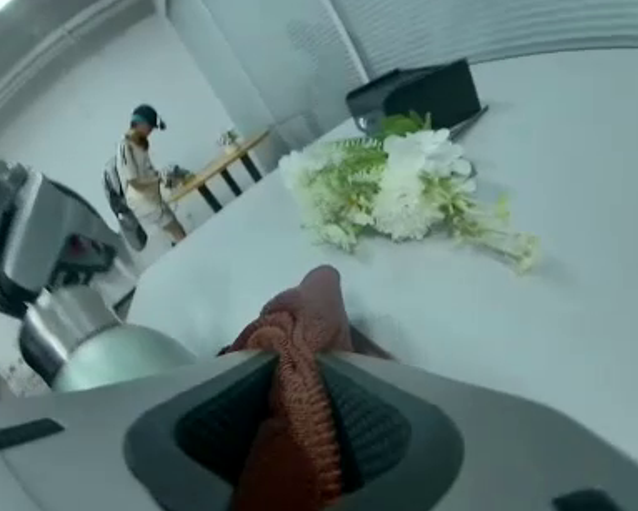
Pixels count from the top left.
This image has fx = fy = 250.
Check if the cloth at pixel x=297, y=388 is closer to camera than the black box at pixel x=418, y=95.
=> yes
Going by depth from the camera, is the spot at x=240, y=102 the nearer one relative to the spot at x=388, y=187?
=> no
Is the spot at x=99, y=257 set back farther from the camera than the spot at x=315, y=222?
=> no
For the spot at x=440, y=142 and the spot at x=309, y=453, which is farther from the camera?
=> spot at x=440, y=142
